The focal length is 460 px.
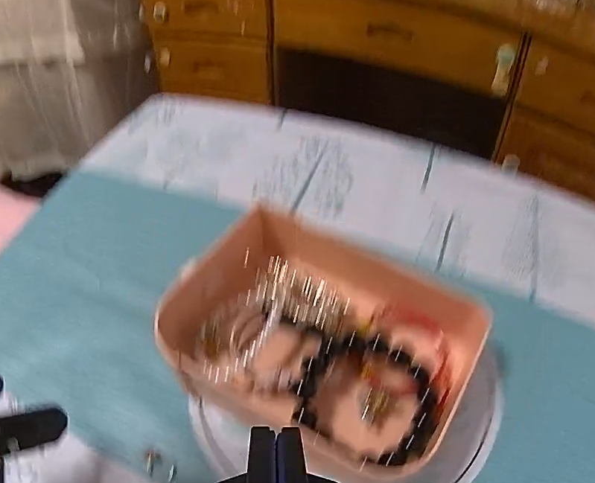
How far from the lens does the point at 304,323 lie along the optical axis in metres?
0.280

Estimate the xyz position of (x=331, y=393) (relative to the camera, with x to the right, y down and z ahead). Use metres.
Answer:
(0.021, 0.090, 0.262)

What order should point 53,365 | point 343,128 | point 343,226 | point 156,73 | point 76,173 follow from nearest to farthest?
1. point 53,365
2. point 343,226
3. point 76,173
4. point 343,128
5. point 156,73

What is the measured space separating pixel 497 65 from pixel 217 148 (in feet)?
1.960

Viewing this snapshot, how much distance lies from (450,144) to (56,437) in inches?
36.13

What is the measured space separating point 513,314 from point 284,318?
0.172m

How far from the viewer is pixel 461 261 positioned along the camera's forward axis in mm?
344

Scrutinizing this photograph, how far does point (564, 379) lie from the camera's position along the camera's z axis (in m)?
0.270

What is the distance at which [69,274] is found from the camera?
333 millimetres

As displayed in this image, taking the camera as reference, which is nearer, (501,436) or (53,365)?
(501,436)

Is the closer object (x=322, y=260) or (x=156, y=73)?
(x=322, y=260)

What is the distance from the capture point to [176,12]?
0.955 metres

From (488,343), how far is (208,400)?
0.191 m

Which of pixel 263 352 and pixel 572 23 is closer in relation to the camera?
pixel 263 352

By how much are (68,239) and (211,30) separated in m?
0.776

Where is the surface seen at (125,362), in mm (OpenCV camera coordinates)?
(-114, 77, 278)

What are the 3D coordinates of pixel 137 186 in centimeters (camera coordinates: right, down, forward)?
(-14.8, -5.6, 40.9)

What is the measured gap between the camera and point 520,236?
368 millimetres

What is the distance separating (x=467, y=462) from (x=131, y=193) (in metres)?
0.352

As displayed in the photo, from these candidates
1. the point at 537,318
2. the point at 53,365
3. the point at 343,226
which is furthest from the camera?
the point at 343,226

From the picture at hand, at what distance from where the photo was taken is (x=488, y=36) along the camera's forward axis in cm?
72.6

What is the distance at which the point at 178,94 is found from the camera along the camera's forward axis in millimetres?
1133

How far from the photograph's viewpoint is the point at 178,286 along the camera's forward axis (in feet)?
0.878
